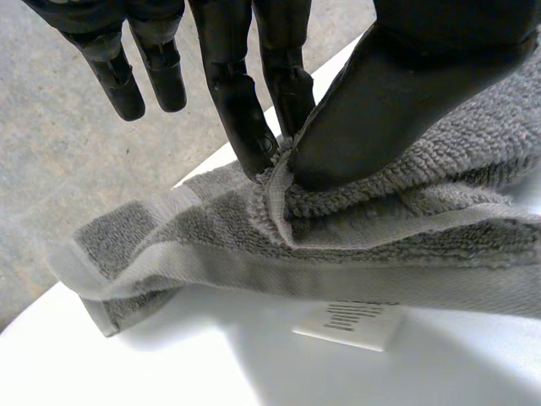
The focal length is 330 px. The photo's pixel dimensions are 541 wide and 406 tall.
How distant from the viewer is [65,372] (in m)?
0.25

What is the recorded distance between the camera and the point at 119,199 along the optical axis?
59.5cm

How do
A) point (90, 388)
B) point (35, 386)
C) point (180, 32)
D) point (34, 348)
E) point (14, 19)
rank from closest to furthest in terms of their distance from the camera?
point (90, 388) < point (35, 386) < point (34, 348) < point (14, 19) < point (180, 32)

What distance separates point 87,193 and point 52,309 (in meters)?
0.24

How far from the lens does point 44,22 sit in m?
0.51

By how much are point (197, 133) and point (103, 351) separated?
0.46m

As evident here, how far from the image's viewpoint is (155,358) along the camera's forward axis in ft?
0.65

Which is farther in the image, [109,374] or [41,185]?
[41,185]

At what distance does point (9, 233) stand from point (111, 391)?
0.48 meters

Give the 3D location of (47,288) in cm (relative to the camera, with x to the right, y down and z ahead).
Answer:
(-38.8, 14.3, 57.0)

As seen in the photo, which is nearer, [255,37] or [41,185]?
[41,185]

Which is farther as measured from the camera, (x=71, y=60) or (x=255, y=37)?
(x=255, y=37)

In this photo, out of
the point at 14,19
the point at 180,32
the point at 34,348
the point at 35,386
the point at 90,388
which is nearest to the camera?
the point at 90,388

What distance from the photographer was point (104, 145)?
0.57m

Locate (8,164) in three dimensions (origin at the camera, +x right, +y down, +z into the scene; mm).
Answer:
(-415, -65, 519)

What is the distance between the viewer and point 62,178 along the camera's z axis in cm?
55.3

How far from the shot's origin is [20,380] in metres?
0.29

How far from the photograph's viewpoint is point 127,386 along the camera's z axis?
191 mm

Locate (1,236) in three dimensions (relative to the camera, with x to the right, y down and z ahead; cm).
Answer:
(-43.7, 4.9, 53.2)

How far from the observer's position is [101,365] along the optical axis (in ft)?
0.74

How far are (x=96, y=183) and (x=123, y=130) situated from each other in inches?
4.11

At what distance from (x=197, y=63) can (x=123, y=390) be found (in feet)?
1.84

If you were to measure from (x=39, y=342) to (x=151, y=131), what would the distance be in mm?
379
